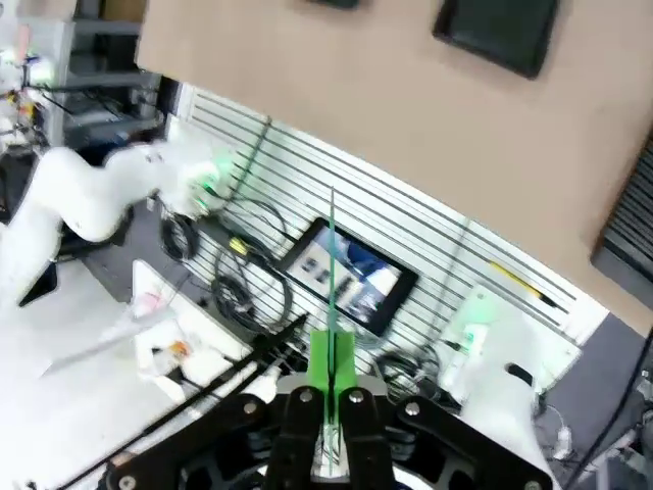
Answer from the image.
(1) Give the depth of the point at (x=28, y=361) relative to the camera. Measure in cm.
Solution: ~207.7 cm.
(2) farther from camera: the point at (x=72, y=188) than the point at (x=616, y=335)? (yes/no)
Solution: No.
(3) Tell me how far into the scene the point at (x=526, y=44) sits, measured from the camera. Measure in cm.
Solution: ~34.9 cm.
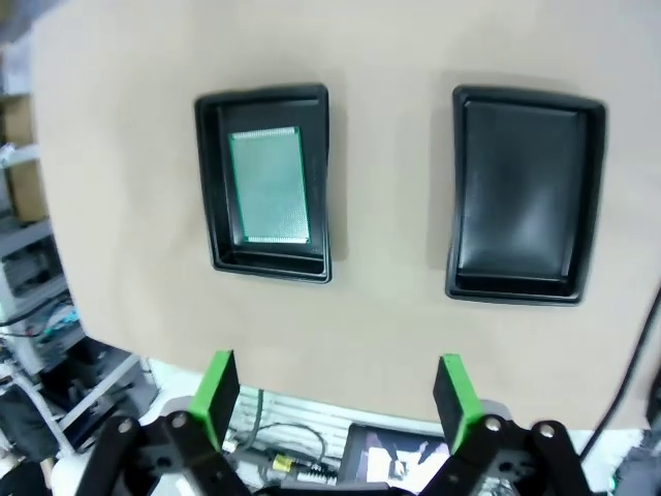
(4) Give the depth of the point at (x=265, y=429) relative to the camera. Measure in cm.
Solution: ~74.6 cm.
(5) farther from camera: the point at (x=247, y=344) than the point at (x=378, y=420)? (yes/no)
Solution: No.
(6) Tell me how far into the scene the point at (x=537, y=194) sits, measured from the camera. Measure in cm.
Solution: ~30.1 cm.
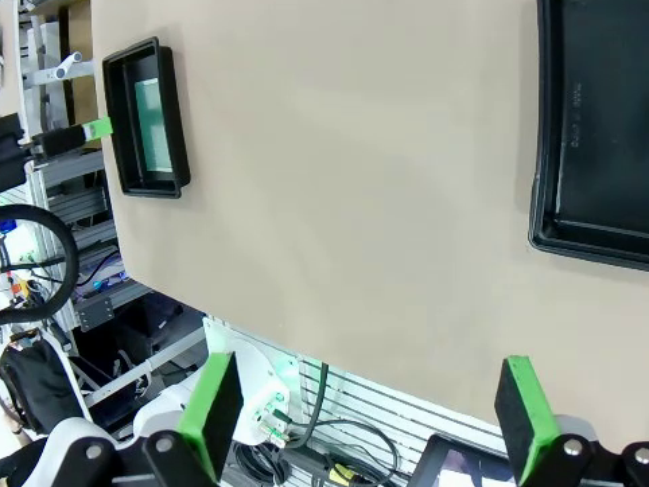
(7) Give the depth of the point at (x=590, y=297) relative to the camera. Measure in cm.
Solution: ~32.3 cm.
(8) farther from camera: the point at (x=473, y=69) than the point at (x=244, y=77)? (yes/no)
Solution: No.
(9) Tell me how far into the scene the point at (x=210, y=172) sits, measured from the camera. Measure in cm.
Solution: ~54.0 cm.
